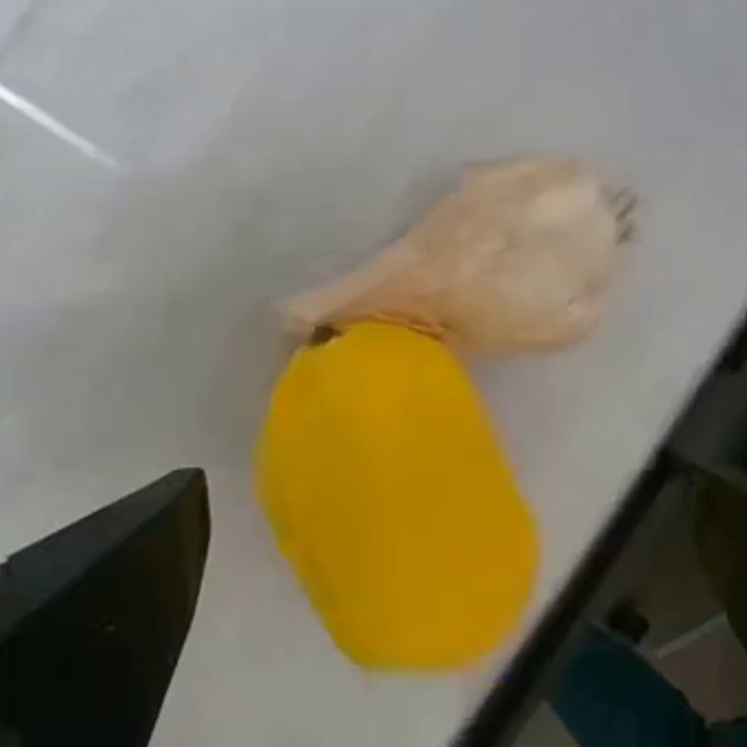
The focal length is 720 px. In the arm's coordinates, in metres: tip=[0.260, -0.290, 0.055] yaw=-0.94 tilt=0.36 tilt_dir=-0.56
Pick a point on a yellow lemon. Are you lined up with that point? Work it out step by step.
Yellow lemon: at (395, 506)
Where the gripper would land: (390, 455)
Error right in the image ≈ 0.001 m
Error up in the image ≈ -0.009 m
Image right, in the arm's axes = (cos(yaw), sin(yaw)) = (cos(-0.94), sin(-0.94)) = (0.590, -0.808)
Image up, in the arm's axes = (-sin(yaw), cos(yaw)) = (0.808, 0.590)
Move = error right × image right + error up × image up = 0.001 × (0.590, -0.808) + (-0.009) × (0.808, 0.590) = (-0.007, -0.006) m
Target = tip + move = (0.260, -0.290) + (-0.007, -0.006) = (0.253, -0.296) m
Distance to move = √((-0.007)² + (-0.006)²) = 0.009 m
Lined up (within 0.02 m)? 0.009 < 0.02, so yes
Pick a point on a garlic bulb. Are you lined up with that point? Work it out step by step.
Garlic bulb: at (493, 280)
Where the gripper would land: (390, 455)
Error right in the image ≈ 0.023 m
Error up in the image ≈ 0.031 m
Image right, in the arm's axes = (cos(yaw), sin(yaw)) = (cos(-0.94), sin(-0.94)) = (0.590, -0.808)
Image up, in the arm's axes = (-sin(yaw), cos(yaw)) = (0.808, 0.590)
Move = error right × image right + error up × image up = 0.023 × (0.590, -0.808) + 0.031 × (0.808, 0.590) = (0.039, 0.000) m
Target = tip + move = (0.260, -0.290) + (0.039, 0.000) = (0.299, -0.290) m
Distance to move = √(0.039² + 0.000²) = 0.039 m
Lined up (within 0.02 m)? 0.039 ≥ 0.02, so no
